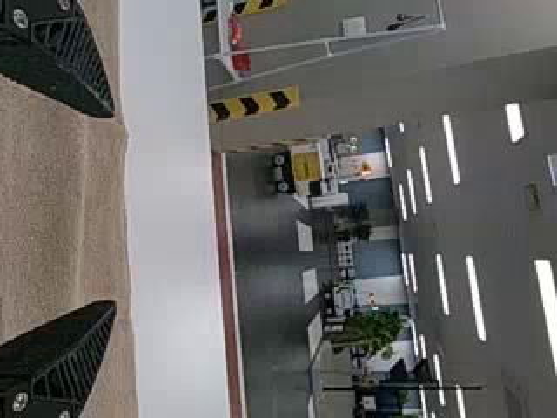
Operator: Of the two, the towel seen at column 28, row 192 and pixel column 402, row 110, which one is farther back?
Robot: pixel column 402, row 110
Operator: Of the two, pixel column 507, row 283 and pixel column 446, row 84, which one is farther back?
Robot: pixel column 507, row 283
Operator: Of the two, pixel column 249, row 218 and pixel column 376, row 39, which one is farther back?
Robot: pixel column 249, row 218
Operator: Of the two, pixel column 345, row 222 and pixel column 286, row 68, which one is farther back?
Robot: pixel column 345, row 222
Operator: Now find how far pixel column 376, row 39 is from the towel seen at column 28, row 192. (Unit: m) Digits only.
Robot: 2.25
